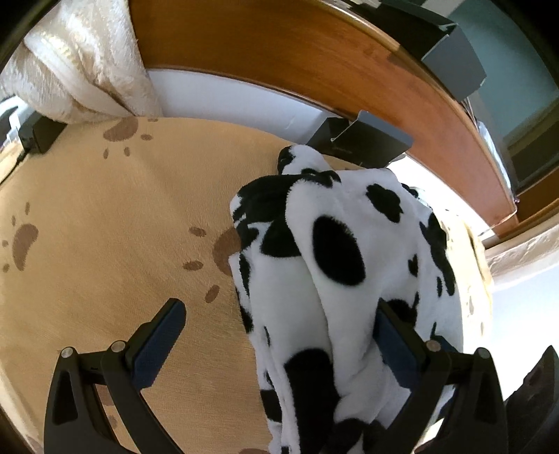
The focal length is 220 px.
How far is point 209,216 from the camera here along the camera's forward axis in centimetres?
15.6

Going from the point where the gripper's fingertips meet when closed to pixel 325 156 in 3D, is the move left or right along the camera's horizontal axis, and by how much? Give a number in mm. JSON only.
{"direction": "right", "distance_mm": 54}

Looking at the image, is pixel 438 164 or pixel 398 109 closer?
pixel 398 109

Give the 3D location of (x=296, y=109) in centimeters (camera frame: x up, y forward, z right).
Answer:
(13.3, 19.5, 2.1)

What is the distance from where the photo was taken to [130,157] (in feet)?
0.474

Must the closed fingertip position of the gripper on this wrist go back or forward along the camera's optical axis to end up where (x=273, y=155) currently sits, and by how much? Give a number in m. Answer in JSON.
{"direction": "forward", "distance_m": 0.068}

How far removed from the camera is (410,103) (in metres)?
0.158

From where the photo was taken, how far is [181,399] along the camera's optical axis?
4.02 inches

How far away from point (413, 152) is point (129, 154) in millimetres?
323

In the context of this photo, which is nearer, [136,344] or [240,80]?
[136,344]

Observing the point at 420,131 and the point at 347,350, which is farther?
the point at 420,131

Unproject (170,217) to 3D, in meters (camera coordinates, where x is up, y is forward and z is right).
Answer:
(0.014, 0.144, -0.077)

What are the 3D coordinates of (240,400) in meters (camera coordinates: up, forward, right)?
(-0.114, 0.116, -0.025)

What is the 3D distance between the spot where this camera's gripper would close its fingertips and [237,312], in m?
0.033

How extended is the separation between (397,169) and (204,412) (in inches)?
14.04

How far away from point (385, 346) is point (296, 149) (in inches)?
6.38

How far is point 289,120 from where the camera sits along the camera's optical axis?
0.212 meters

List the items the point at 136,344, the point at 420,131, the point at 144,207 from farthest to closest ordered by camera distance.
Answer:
the point at 420,131 → the point at 144,207 → the point at 136,344

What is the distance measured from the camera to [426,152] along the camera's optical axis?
0.722ft

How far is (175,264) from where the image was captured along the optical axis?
13.5 cm

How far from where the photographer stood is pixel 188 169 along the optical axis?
16.2 centimetres

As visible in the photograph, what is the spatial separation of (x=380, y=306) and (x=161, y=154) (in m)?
0.195

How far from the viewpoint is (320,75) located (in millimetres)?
151

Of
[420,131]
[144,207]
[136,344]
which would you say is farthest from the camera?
[420,131]

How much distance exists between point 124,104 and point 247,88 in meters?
0.125

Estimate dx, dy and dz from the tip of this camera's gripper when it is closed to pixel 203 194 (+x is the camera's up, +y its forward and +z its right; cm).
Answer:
(6.8, 2.9, -5.7)

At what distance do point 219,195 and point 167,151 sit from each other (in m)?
0.065
